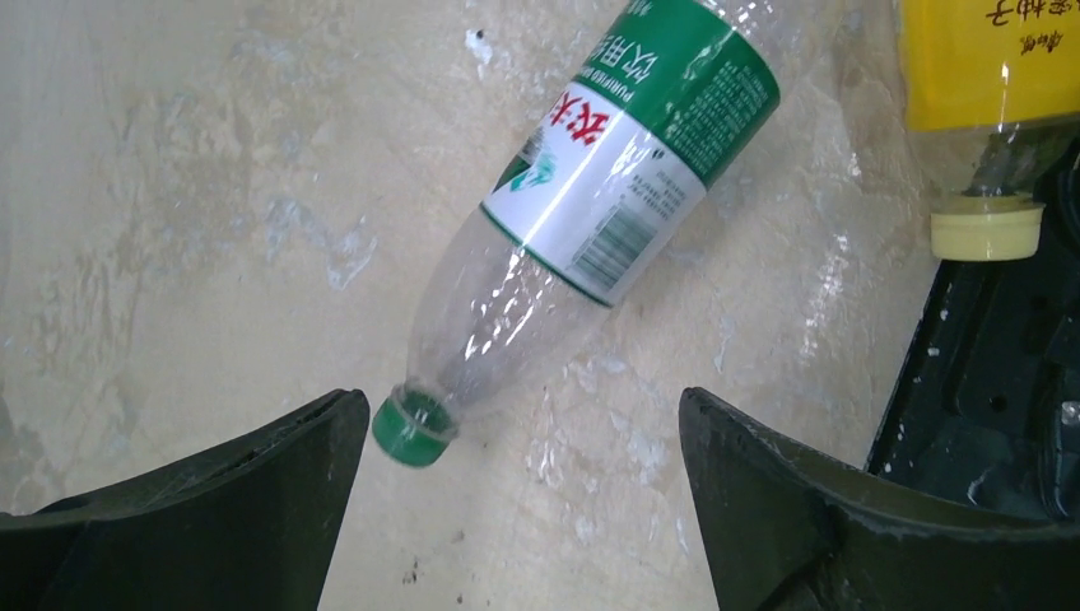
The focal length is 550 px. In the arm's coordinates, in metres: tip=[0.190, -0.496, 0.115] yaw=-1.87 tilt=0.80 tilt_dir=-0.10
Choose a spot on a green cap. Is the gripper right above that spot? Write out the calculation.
Green cap: at (412, 430)
Going straight down, the gripper lands at: (553, 368)
Offset right in the image ≈ -0.056 m
Offset up in the image ≈ -0.027 m
Image right, in the arm's axes = (cos(yaw), sin(yaw)) = (cos(-1.87), sin(-1.87)) = (-0.295, -0.956)
Image up, in the arm's axes = (-sin(yaw), cos(yaw)) = (0.956, -0.295)
Move = offset right · image right + offset up · image up = -0.056 · (-0.295, -0.956) + (-0.027) · (0.956, -0.295) = (-0.009, 0.062) m
Target = tip + move = (0.190, -0.496) + (-0.009, 0.062) = (0.181, -0.434) m
Distance to move = √((-0.009)² + 0.062²) = 0.063 m
Lined up (within 0.02 m)? 0.063 ≥ 0.02, so no
